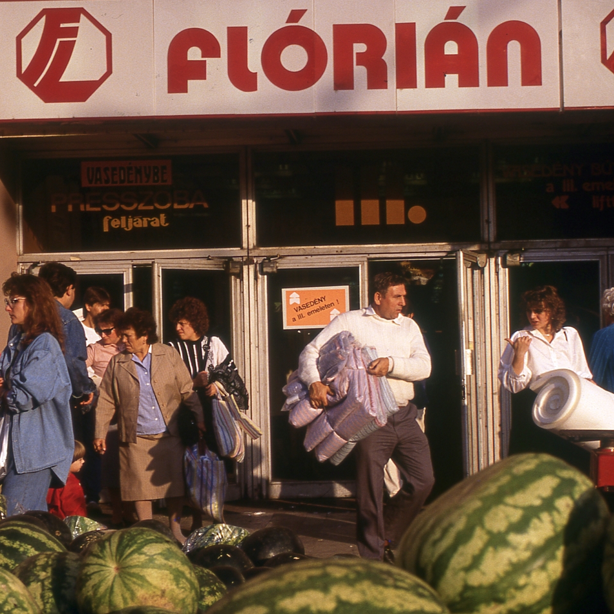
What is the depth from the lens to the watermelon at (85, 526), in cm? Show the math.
Edge pixels: (71, 536), (106, 526)
Real size across the line of sight ≈ 15.7 cm
Apparent size = √((106 − 71)² + (536 − 526)²) = 36 px
Focal length ≈ 780 px
Depth = focal length × real size / apparent size = 780 × 15.7 / 36 = 340.2 cm
